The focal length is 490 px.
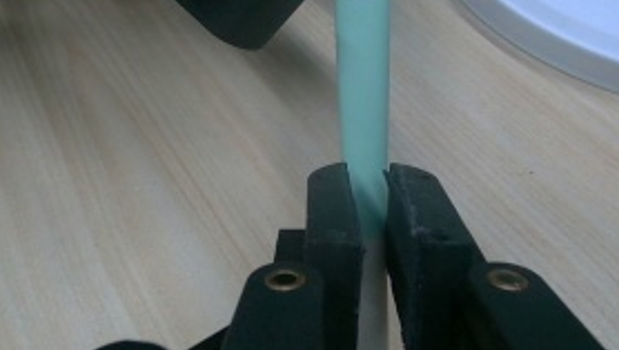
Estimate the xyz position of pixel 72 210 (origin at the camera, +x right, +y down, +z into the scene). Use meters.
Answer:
(-0.076, 0.011, 0.158)

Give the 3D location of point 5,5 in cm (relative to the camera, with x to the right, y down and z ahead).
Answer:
(-13.0, -7.3, 21.1)

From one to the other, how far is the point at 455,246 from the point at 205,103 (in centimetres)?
12.3

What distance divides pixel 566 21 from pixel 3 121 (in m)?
0.20

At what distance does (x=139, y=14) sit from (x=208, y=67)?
0.04 m

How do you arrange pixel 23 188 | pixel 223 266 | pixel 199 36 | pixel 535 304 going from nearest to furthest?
1. pixel 535 304
2. pixel 223 266
3. pixel 23 188
4. pixel 199 36

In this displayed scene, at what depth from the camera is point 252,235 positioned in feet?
0.48

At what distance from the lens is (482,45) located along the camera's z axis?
0.17m

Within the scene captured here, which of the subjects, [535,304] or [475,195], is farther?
[475,195]

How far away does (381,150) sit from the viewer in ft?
0.31

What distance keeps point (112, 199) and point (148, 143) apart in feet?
0.07

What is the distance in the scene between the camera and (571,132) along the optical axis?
150mm

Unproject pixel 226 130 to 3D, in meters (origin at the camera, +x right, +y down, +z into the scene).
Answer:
(-0.028, -0.015, 0.166)

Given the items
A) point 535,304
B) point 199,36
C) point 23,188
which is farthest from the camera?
point 199,36

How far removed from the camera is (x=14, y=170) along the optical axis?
0.17m

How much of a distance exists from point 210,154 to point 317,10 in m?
0.07

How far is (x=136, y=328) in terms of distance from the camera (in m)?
0.14

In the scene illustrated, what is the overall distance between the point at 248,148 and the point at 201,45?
0.05m

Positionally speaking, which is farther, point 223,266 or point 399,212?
point 223,266

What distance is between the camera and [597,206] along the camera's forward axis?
0.452 feet

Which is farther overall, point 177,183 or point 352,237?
point 177,183

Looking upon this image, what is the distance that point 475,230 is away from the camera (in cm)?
13.9

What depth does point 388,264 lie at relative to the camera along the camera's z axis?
9.0cm
